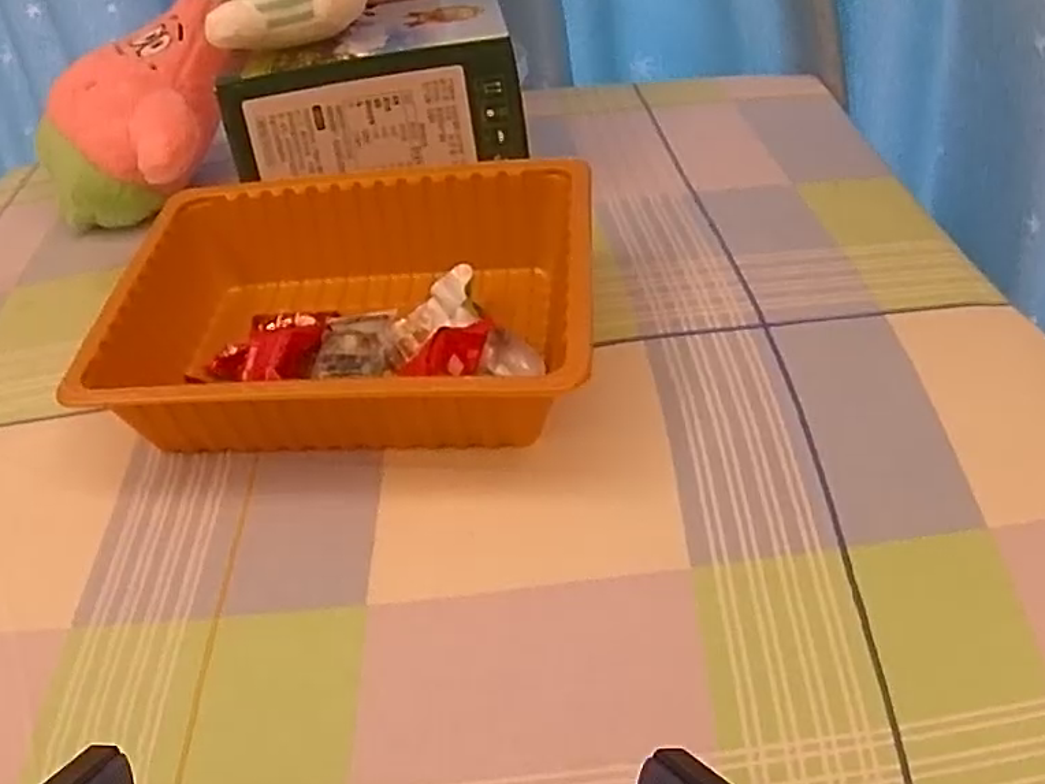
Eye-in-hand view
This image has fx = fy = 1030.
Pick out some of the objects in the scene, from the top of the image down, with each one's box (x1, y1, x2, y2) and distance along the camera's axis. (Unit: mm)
- orange plastic basket: [57, 160, 592, 452], 654 mm
- red candy packet: [204, 312, 336, 382], 556 mm
- red candy packet: [398, 316, 494, 378], 525 mm

